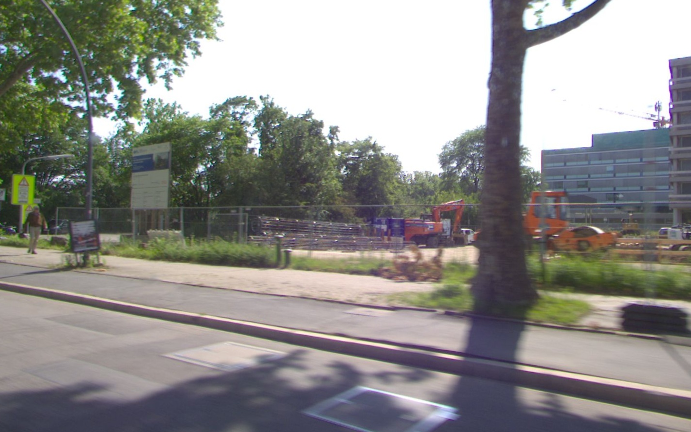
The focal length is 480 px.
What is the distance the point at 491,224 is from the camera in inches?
306

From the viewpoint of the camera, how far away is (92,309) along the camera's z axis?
9.63m

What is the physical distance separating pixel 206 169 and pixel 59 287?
85.8 feet

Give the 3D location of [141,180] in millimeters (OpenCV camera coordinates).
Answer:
(-14207, -2419, 35062)

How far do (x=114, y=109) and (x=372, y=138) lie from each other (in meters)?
32.2

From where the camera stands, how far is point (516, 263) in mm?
7530

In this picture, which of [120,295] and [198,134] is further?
[198,134]

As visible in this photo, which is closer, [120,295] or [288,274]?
[120,295]

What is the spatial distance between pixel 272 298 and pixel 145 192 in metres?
28.2

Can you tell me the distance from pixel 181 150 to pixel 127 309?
2763cm

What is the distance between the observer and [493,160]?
7.75m

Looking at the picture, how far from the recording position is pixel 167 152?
1299 inches

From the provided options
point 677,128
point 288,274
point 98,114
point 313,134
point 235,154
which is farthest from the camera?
point 677,128

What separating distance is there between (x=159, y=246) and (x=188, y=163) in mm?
16699

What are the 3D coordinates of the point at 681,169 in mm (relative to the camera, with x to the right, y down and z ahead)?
(54092, -7262, 72367)

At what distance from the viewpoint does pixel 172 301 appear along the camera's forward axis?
31.3 feet

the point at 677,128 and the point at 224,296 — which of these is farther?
the point at 677,128

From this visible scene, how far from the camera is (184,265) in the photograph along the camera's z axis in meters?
16.1

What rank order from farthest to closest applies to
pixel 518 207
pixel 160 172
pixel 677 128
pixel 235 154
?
pixel 677 128 → pixel 235 154 → pixel 160 172 → pixel 518 207

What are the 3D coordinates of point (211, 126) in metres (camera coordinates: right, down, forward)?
(-9.82, -6.39, 36.48)

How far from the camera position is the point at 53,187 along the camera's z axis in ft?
199

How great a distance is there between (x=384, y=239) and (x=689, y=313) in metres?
34.6

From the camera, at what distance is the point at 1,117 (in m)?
26.2
